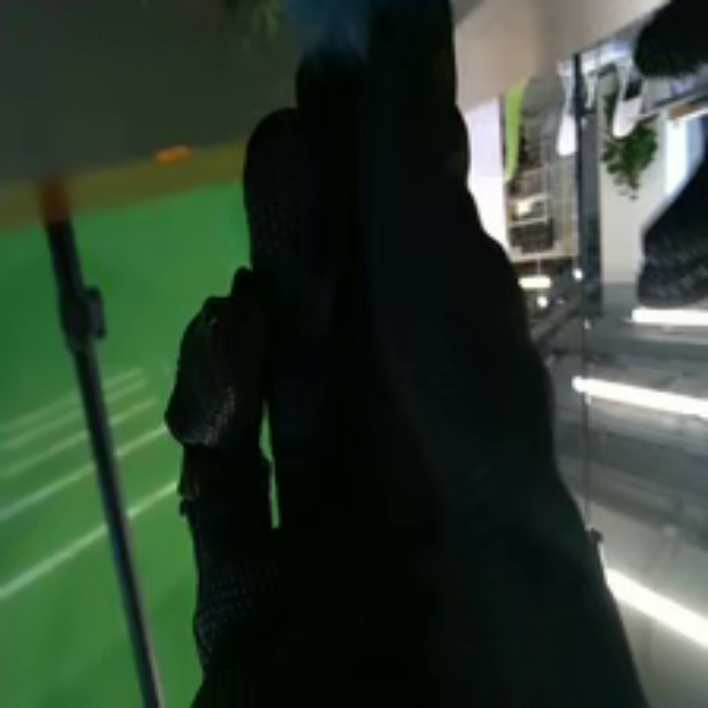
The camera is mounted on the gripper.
Measured from the camera, the surface at (137, 488) is 110 cm away.
From where the picture was taken, the surface at (42, 314) is about 98 cm away.
Between the surface at (30, 311) and the surface at (207, 286), the nearer to the camera turns out to be the surface at (30, 311).
In camera coordinates, the surface at (118, 643) has a depth of 111 cm.
The surface at (169, 491) has a depth from the camera of 116 cm.
Measured from the camera, the surface at (159, 440) is 114 cm away.
